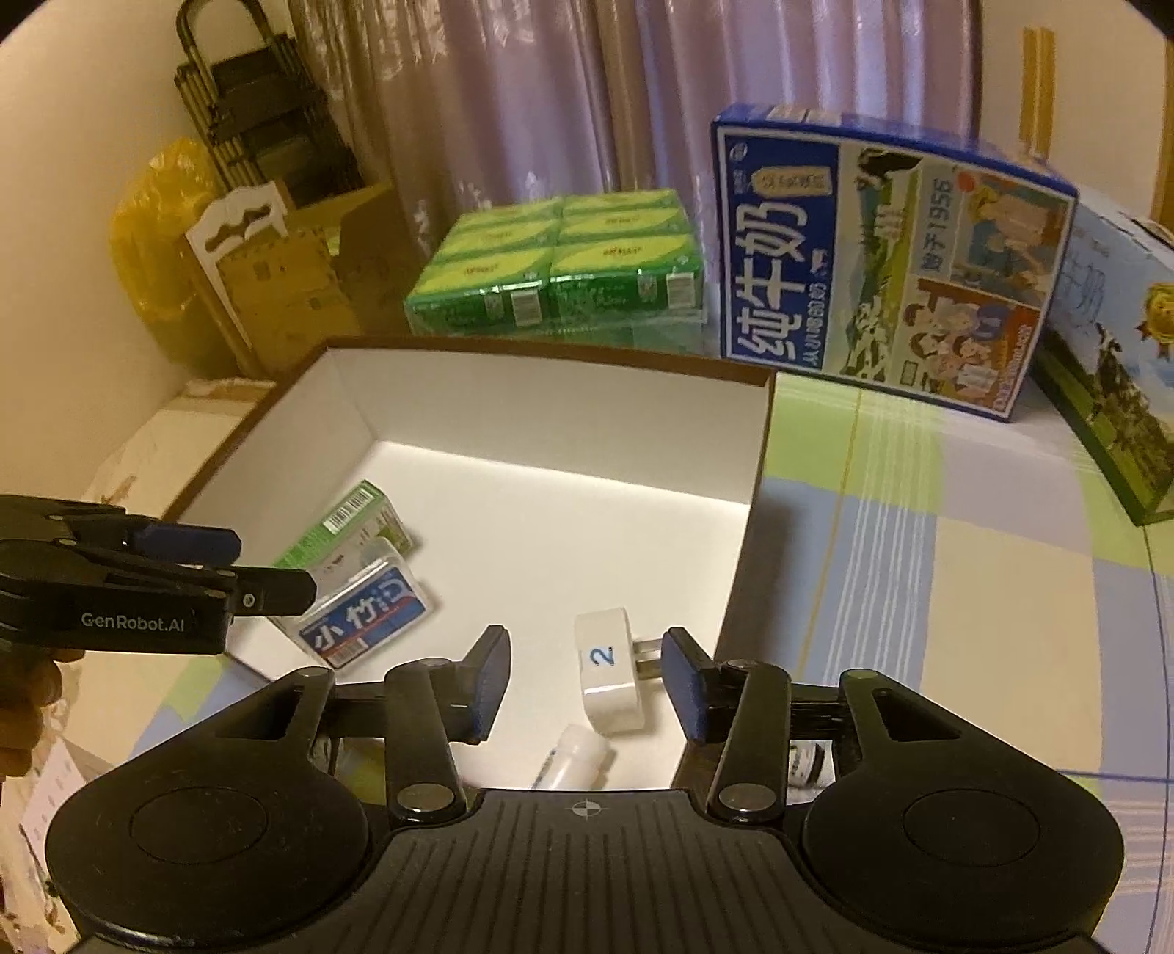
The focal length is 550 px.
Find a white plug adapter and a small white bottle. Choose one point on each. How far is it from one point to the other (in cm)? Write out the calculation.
White plug adapter: pixel (608, 678), depth ≈ 25.7 cm
Small white bottle: pixel (577, 756), depth ≈ 25.8 cm
Gap across the image ≈ 4.6 cm
Depth gap = 25.8 − 25.7 = 0.1 cm
Distance = √(gap across the image² + depth gap²) = √(4.6² + 0.1²) = 4.6 cm
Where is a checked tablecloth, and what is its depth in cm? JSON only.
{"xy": [916, 529], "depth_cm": 33.9}
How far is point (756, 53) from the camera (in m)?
0.897
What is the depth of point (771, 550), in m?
0.349
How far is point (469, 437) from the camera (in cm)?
42.5
